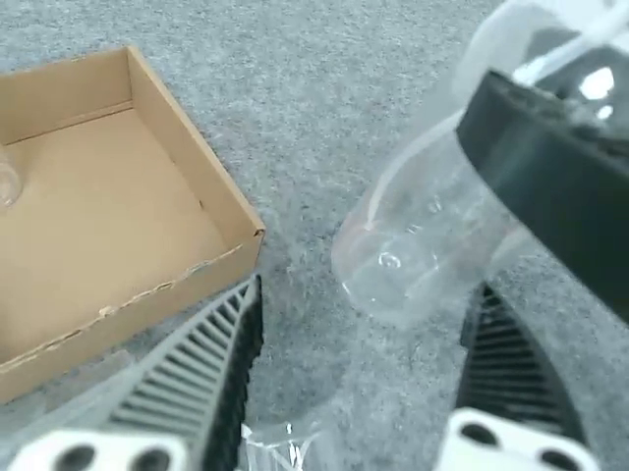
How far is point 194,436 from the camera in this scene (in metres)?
0.080

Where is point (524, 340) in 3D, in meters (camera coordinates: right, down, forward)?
(0.048, 0.022, 0.101)

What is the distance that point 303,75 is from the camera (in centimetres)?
38.0

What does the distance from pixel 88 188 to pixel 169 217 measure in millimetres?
56

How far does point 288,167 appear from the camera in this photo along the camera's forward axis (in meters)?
0.324

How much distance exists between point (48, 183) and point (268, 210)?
5.65 inches

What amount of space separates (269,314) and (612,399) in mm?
221

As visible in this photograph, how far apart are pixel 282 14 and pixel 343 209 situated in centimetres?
22.4

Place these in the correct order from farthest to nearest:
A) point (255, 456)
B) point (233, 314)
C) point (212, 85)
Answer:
point (212, 85), point (255, 456), point (233, 314)

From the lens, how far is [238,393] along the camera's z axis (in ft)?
0.340

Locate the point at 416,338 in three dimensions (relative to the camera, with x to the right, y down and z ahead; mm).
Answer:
(65, 59, 274)

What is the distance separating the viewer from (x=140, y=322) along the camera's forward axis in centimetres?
24.2

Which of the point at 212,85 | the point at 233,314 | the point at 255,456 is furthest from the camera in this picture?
the point at 212,85

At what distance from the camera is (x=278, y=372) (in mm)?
251

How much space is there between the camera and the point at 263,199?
309 mm

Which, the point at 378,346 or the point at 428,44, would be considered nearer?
the point at 378,346

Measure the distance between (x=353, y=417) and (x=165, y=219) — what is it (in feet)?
0.560

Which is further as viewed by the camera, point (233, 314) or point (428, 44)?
point (428, 44)

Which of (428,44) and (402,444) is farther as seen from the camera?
(428,44)

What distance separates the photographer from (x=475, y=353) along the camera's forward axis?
98mm

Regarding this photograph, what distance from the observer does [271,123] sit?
1.131ft

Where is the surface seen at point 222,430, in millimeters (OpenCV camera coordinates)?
(-18, 38, 89)

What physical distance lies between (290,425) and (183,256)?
0.121m
